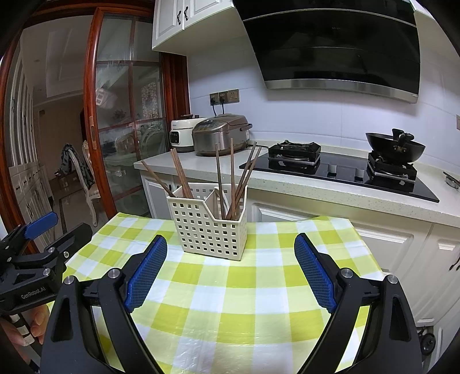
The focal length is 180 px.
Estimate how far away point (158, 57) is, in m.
1.103
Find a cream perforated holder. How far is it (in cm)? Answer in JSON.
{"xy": [211, 227], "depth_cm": 34.1}
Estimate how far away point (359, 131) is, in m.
0.765
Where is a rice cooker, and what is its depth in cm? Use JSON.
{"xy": [220, 134], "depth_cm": 87.8}
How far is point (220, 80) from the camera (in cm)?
112.8
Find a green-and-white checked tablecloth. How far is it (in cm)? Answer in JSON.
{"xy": [218, 296], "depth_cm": 28.1}
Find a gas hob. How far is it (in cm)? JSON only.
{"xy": [339, 173], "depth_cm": 54.4}
